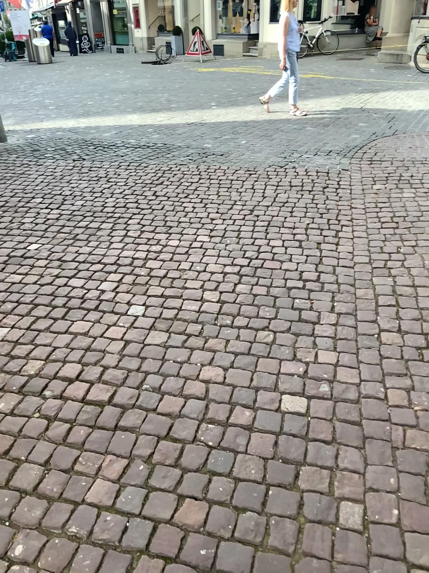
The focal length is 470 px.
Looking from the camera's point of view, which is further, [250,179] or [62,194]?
[250,179]

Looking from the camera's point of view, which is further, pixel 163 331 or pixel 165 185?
pixel 165 185

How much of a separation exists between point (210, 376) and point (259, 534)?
0.78 meters

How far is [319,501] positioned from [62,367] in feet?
4.24

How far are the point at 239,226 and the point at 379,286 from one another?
50.5 inches

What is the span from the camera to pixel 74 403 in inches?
79.4

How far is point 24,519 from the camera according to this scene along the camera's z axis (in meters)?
1.57

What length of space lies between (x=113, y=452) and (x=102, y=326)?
33.9 inches

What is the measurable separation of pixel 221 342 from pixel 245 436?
62 centimetres

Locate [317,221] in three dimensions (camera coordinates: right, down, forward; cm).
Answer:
(82, -46, 373)

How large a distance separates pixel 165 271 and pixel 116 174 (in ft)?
7.41

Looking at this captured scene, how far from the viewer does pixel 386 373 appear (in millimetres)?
2117

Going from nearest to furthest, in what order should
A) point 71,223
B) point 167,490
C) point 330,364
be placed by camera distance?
point 167,490
point 330,364
point 71,223

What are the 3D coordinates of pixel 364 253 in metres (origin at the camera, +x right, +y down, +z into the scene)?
(1.02, -0.19, 3.19)

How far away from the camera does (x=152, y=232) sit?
11.8 ft

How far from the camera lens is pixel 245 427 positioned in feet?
6.16

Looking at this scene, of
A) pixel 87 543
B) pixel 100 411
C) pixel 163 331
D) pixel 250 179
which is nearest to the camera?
pixel 87 543

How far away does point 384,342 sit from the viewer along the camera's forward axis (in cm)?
231

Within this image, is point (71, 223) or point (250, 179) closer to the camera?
point (71, 223)

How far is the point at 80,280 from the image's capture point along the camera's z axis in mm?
2988

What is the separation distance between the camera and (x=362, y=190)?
432cm

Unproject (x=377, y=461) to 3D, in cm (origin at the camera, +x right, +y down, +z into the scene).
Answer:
(59, 65, 171)

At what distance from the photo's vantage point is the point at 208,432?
73.4 inches
